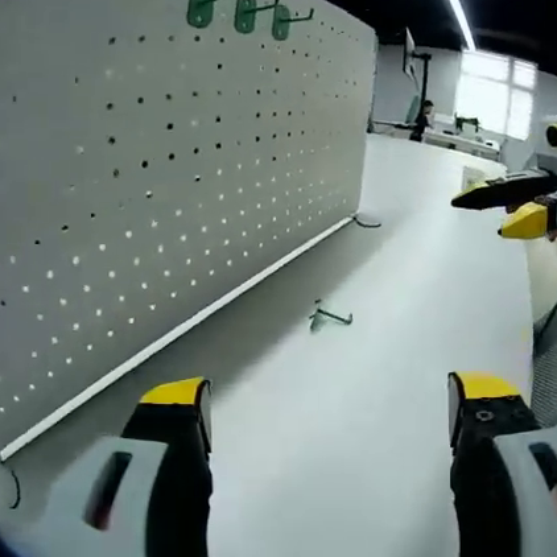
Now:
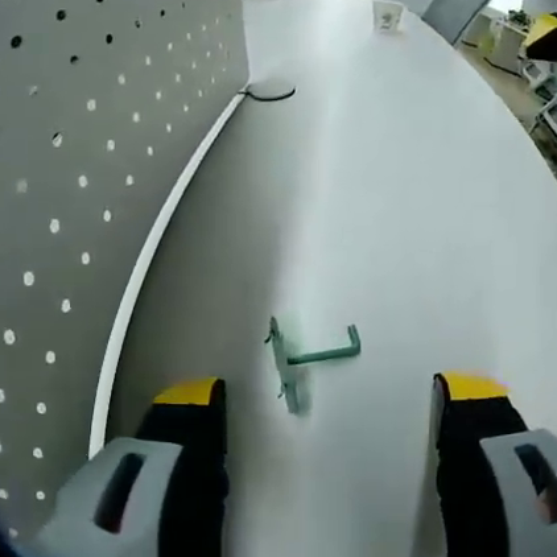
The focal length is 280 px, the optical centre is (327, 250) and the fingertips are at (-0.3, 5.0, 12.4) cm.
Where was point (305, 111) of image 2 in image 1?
[382, 236]
